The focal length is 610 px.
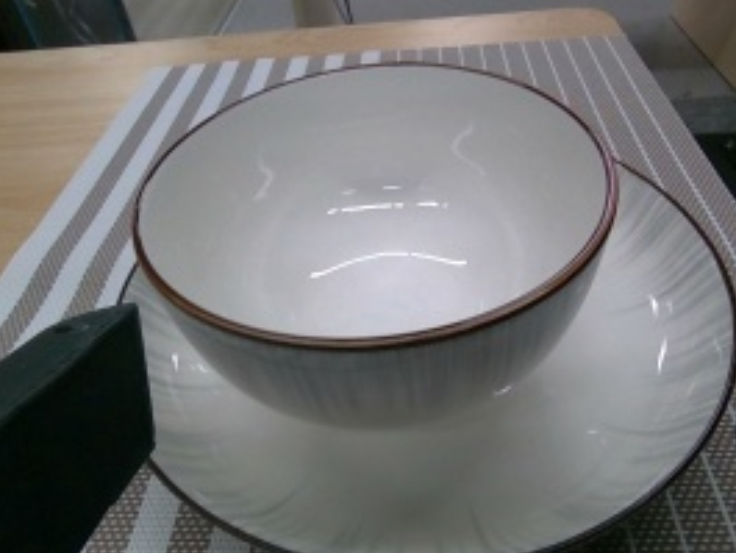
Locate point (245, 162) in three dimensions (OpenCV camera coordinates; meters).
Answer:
(-0.037, -0.035, 0.186)

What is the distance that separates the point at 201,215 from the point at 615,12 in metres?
2.228

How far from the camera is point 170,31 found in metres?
2.220

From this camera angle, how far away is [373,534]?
0.480ft

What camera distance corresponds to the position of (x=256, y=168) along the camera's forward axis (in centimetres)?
18.9

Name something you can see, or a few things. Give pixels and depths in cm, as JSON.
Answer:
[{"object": "white bowl", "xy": [376, 237], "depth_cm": 20.7}, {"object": "white plate", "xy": [640, 370], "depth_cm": 17.2}]

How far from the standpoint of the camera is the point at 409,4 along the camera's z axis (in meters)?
2.202

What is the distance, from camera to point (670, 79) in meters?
1.666

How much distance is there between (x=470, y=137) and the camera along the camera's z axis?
18.8cm

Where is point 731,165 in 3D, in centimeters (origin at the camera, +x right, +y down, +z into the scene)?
(81.3, -24.8, 131.2)

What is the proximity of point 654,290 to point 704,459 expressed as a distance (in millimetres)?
53

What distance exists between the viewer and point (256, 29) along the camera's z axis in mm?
2148

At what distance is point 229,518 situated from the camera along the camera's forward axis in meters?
0.135

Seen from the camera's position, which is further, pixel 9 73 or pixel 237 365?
pixel 9 73

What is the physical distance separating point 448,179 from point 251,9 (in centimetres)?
237.6

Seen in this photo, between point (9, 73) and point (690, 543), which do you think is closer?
point (690, 543)

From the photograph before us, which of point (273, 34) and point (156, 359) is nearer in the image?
point (156, 359)

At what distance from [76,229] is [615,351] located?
0.756 feet
